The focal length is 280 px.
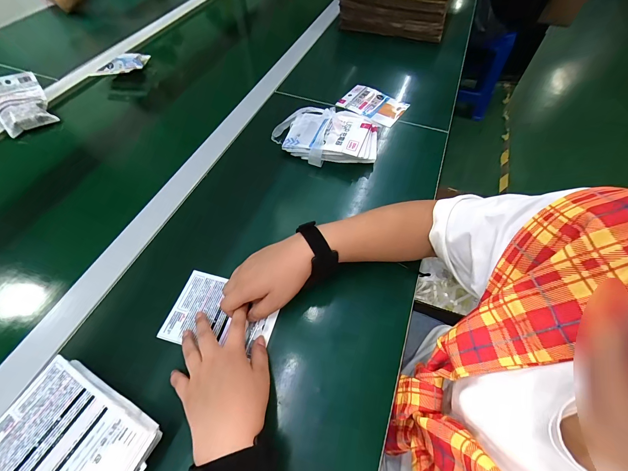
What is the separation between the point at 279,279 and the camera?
338 millimetres

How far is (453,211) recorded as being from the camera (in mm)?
357

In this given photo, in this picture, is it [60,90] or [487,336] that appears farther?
[60,90]

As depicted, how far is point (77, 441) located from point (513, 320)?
411 mm

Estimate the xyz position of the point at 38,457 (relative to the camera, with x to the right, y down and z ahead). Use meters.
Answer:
(-0.256, 0.205, 0.263)

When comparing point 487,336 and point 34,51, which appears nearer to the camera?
point 487,336

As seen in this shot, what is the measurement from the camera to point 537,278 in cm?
22.6

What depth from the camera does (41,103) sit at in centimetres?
60.4

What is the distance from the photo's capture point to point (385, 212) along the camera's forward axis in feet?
1.27

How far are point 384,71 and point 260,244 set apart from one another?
80.4 cm

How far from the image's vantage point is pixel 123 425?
0.876ft

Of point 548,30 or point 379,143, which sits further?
point 548,30

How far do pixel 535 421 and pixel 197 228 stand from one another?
60.5cm

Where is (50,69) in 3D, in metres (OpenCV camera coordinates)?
(-1.422, -0.892, 1.530)

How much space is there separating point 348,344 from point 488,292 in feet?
0.57

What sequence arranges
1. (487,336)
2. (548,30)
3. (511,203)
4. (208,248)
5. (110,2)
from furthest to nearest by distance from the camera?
(548,30)
(110,2)
(208,248)
(511,203)
(487,336)

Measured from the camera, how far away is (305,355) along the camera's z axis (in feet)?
1.17

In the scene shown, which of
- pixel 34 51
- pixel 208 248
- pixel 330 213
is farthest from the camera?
pixel 34 51

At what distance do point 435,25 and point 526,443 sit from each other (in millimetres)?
943

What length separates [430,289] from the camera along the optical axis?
106.0 cm

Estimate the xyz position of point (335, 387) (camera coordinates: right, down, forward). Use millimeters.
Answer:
(25, 184, 344)

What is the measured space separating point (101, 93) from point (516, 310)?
3.041 ft

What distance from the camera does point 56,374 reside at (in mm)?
307
